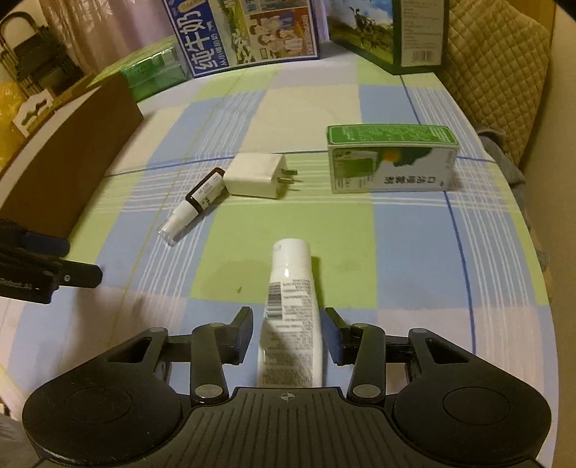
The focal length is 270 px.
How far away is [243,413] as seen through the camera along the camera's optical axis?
5.1 cm

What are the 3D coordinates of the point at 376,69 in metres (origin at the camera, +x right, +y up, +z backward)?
(0.155, 0.320, -0.386)

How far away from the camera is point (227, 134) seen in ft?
1.096

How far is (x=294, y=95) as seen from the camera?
0.363 meters

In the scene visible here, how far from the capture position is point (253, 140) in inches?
12.45

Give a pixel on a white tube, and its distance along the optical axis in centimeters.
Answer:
(291, 306), 13.9 centimeters

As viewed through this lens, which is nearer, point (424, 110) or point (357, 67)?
point (424, 110)

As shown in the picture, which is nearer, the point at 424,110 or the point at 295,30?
the point at 424,110

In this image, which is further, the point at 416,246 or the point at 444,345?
the point at 416,246

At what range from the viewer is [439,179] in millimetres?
219

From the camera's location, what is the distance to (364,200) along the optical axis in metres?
0.241

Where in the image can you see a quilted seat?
(496, 64)

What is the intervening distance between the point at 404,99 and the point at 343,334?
1.204 ft

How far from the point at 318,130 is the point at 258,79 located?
0.716 ft

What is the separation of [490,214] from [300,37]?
44.9cm

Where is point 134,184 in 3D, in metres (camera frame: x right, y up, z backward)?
(-0.213, 0.089, -0.319)

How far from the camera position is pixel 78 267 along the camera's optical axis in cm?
15.9

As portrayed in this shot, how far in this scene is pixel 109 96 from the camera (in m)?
0.324

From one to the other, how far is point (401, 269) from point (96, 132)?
457 mm
